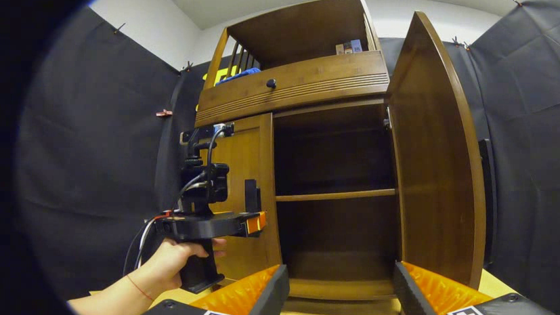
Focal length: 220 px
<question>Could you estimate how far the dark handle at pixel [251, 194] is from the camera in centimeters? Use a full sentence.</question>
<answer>The z-distance from the camera to the dark handle at pixel [251, 194] is 48.3 centimeters.</answer>
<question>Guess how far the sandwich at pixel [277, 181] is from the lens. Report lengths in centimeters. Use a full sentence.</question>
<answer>I don't see a sandwich.</answer>
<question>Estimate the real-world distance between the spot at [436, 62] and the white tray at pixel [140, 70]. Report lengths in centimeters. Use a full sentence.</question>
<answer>I don't see the white tray anywhere in the frame.</answer>
